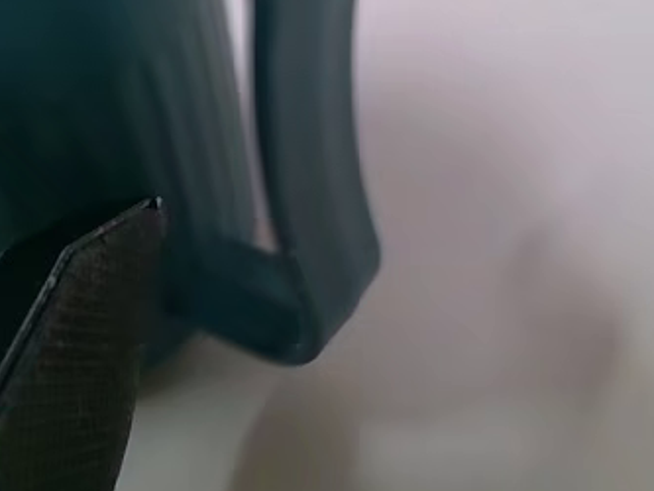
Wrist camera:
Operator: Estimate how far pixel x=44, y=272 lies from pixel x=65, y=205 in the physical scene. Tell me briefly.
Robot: approx 2.4 cm
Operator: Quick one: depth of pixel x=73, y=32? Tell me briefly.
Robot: 8.3 cm, roughly.
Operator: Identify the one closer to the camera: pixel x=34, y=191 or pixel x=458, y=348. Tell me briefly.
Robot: Pretty sure it's pixel x=34, y=191.
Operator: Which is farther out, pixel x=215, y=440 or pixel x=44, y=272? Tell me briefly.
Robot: Pixel x=215, y=440 is more distant.
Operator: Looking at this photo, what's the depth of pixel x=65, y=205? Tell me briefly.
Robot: Somewhere near 9.4 cm.
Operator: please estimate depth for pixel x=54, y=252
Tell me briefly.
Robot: 7.5 cm or so.
